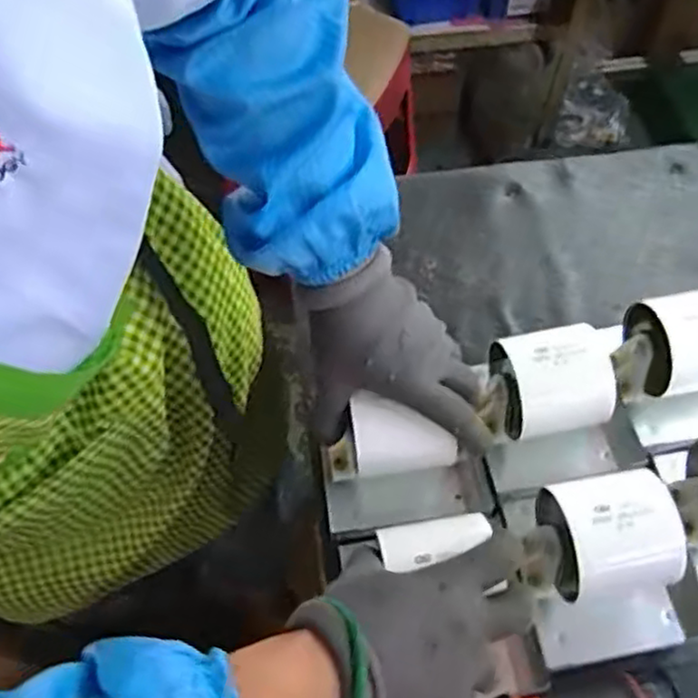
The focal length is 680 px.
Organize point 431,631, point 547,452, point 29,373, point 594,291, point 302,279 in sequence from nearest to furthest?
point 29,373 < point 431,631 < point 302,279 < point 547,452 < point 594,291

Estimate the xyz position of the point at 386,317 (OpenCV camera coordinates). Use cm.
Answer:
(2.5, -2.0, 43.5)

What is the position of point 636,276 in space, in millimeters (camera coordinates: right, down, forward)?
(276, -68, 638)

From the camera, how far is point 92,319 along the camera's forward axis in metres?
0.27

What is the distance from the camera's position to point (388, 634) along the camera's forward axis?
0.34 metres

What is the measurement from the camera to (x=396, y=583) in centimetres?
37.1

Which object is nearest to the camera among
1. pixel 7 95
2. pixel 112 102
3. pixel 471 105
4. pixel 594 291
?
pixel 7 95

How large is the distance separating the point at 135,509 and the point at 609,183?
0.57 meters

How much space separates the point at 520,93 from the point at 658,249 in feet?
4.95

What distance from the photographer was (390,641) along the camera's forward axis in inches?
13.44

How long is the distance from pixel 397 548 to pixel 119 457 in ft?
0.73

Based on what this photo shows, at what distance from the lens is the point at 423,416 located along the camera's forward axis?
0.47 metres

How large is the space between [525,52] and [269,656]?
199.3 cm

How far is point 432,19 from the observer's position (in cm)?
158.4

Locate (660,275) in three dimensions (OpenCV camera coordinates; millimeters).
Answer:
(299, -70, 638)

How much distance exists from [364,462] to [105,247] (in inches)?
11.37

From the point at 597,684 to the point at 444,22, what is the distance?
58.12 inches

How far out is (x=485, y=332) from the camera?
0.64 m

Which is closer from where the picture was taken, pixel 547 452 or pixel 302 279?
pixel 302 279

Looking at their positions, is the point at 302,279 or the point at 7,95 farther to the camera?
the point at 302,279

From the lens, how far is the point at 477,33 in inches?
60.94

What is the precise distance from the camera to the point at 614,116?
5.885 ft

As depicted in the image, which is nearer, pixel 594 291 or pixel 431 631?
pixel 431 631
